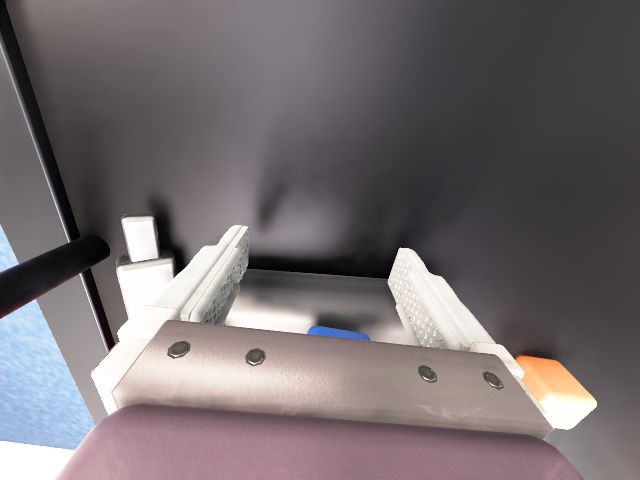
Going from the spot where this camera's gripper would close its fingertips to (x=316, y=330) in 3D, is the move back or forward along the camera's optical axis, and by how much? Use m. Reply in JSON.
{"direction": "back", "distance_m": 0.022}

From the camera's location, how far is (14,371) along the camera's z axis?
5.442 feet

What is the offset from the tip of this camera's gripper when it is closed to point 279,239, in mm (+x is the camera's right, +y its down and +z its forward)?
(-32, -11, 22)

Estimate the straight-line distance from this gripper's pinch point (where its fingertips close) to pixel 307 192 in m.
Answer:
0.044

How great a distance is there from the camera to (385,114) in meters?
0.137

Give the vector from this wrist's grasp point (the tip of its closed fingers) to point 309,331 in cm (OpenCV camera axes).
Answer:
(-0.8, 4.1, -2.1)

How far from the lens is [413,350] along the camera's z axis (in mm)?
65

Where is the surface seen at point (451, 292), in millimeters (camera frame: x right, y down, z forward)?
(63, 25, 112)

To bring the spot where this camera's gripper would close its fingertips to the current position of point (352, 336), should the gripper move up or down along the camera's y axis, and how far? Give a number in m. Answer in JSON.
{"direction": "down", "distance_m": 0.045}

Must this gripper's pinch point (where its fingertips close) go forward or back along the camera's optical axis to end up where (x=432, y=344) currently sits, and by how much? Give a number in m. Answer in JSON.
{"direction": "back", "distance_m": 0.051}

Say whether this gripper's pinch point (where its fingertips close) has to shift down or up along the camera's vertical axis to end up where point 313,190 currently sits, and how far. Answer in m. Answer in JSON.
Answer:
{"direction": "up", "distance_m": 0.044}

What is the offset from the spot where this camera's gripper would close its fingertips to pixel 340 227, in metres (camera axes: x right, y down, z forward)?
(0.013, -0.019, 0.016)

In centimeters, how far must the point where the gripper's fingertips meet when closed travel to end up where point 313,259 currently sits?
2.9

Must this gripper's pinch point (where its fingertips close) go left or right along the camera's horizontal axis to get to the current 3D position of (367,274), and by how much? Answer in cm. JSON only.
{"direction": "right", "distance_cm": 3.6}

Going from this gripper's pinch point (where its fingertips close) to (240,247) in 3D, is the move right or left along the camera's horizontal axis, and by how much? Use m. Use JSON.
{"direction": "left", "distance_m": 0.045}

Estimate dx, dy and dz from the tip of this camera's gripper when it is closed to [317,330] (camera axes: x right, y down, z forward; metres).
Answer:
(-0.003, 0.040, -0.022)

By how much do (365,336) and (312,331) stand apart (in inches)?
1.29

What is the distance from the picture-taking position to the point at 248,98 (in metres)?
0.137
